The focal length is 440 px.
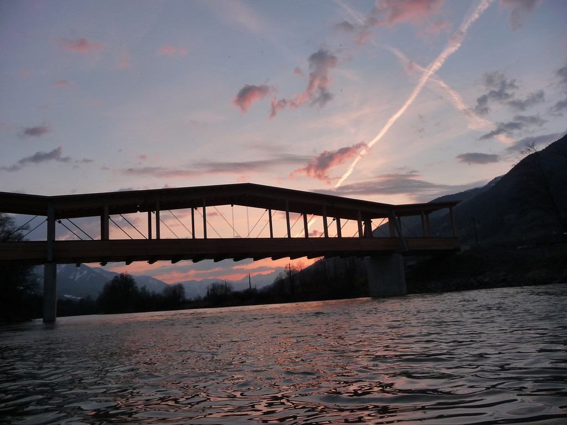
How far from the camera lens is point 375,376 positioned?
526 centimetres

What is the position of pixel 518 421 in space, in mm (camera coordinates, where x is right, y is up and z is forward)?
(1711, -1522, 3232)

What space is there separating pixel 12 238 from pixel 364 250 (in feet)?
140

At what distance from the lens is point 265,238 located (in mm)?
41906

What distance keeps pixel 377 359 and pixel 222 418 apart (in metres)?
3.21

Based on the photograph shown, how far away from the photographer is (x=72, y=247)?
34.8 metres

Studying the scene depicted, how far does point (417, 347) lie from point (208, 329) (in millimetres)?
11079

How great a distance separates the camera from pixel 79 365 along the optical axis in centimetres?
821

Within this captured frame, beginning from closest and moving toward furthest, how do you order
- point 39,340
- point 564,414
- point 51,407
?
point 564,414 → point 51,407 → point 39,340

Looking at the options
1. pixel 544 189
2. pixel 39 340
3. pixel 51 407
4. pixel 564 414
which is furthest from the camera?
pixel 544 189

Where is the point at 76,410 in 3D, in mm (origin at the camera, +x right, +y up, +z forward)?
(-2102, -2012, 4500)

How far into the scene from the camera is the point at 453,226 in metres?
55.3

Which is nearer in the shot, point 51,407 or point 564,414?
point 564,414

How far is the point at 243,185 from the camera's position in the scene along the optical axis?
42.9 metres

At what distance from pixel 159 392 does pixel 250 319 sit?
58.9 ft

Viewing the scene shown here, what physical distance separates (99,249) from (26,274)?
1148 inches

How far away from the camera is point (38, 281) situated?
67.9 meters

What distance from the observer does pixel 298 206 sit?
51125 millimetres

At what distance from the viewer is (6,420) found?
4.22 meters

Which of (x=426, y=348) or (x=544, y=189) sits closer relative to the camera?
(x=426, y=348)

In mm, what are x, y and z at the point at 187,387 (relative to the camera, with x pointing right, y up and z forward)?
(-1174, -2135, 5426)

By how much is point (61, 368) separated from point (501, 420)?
7.36 meters

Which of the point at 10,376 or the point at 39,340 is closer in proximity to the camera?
the point at 10,376
